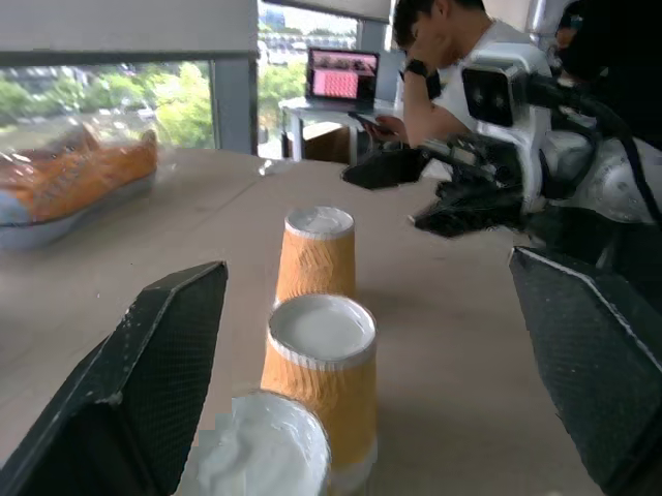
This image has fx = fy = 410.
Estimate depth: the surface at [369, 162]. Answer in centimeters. 27.3 cm
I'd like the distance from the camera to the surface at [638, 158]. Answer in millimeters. 244 mm
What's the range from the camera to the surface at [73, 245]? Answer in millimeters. 395 mm
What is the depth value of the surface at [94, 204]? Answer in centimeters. 43.4 cm
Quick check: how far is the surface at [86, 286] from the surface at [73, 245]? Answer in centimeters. 8.1 cm
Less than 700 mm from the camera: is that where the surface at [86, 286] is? yes
